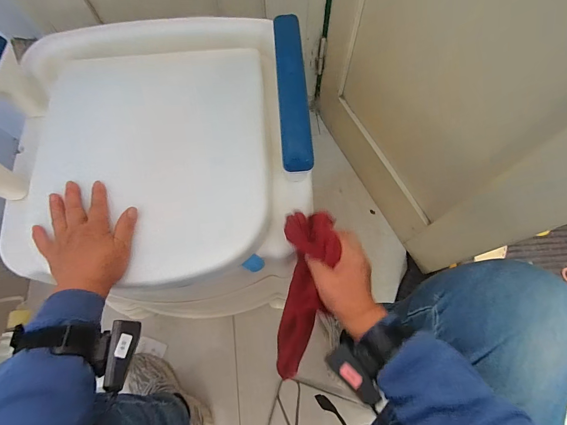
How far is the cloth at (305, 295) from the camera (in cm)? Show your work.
Opposite edges: (301, 212), (290, 378)
True size ≈ 25.3 cm
Apparent size = √((301 - 290)² + (378 - 212)²) = 166 px
Focal length ≈ 300 px
Depth = focal length · true size / apparent size = 300 · 25.3 / 166 = 45.7 cm
